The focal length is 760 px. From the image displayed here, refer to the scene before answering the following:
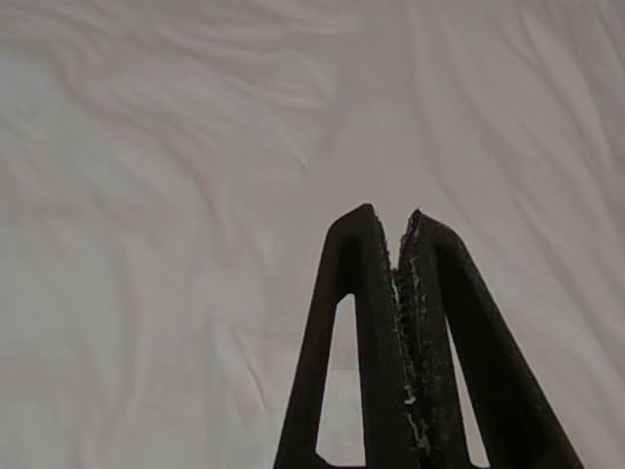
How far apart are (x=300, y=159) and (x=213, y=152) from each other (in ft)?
0.462

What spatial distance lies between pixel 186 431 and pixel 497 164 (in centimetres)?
53.0

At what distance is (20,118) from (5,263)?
1.410 ft

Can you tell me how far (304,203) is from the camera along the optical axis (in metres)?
0.997

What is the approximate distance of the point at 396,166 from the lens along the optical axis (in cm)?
102.8

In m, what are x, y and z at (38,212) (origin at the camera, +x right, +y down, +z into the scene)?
(-0.382, -0.029, 1.082)

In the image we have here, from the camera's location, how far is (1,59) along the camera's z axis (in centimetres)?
154.1

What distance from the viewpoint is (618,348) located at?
702 millimetres

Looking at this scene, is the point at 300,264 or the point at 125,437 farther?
the point at 300,264

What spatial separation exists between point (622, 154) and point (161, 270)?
60.9 cm

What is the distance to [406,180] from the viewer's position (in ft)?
3.260

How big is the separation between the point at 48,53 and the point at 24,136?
0.338 m

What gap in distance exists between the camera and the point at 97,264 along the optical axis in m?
0.957

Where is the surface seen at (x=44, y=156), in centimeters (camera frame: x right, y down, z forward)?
(-42.0, -12.1, 121.8)

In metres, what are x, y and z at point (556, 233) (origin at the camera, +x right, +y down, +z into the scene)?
(0.272, 0.000, 0.841)

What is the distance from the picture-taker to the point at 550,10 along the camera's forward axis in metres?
1.357

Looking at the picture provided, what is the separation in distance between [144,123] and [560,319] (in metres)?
0.787

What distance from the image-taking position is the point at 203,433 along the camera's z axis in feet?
2.339

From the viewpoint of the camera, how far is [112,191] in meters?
1.104
